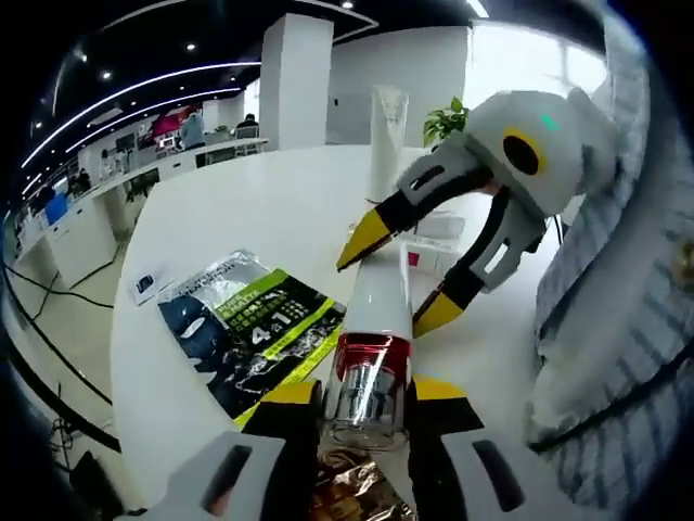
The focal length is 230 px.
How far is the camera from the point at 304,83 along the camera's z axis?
6.610ft

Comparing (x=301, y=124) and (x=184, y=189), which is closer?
(x=184, y=189)

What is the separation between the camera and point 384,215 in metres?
0.153

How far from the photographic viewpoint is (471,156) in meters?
0.132

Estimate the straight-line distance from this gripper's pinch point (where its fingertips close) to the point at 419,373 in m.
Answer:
0.045

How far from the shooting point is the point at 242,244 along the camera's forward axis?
0.240 meters

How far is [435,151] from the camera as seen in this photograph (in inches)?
5.56

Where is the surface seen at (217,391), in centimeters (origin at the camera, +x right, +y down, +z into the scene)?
(-8.6, 7.1, 10.8)

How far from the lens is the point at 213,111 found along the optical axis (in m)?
3.461

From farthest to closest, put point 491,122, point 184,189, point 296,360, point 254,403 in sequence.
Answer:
point 184,189
point 296,360
point 254,403
point 491,122

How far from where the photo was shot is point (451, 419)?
0.220ft

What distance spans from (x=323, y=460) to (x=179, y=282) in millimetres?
205

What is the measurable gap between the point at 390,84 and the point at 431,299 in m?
3.283

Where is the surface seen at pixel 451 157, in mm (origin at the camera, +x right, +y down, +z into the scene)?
(66, -83, 137)

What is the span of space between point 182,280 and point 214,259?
0.043 m

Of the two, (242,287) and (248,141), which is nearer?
(242,287)

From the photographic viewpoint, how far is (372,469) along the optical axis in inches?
3.32

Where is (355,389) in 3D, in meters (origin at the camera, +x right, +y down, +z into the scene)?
(-0.001, 0.047, 0.086)

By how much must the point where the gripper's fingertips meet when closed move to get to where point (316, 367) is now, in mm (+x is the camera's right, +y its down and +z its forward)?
(-23, 7, 9)

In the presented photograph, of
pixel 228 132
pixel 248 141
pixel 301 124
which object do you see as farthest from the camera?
pixel 228 132

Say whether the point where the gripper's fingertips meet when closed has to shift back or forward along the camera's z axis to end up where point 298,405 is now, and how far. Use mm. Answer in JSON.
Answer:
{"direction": "back", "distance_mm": 45}

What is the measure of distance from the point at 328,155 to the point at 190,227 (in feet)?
2.164

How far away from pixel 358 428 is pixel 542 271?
33.1cm

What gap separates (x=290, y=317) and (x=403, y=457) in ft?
0.403

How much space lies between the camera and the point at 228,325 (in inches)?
5.91

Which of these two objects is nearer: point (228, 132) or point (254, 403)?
point (254, 403)

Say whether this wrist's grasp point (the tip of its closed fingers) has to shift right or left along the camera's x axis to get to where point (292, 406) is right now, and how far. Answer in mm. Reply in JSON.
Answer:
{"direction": "left", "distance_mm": 24}
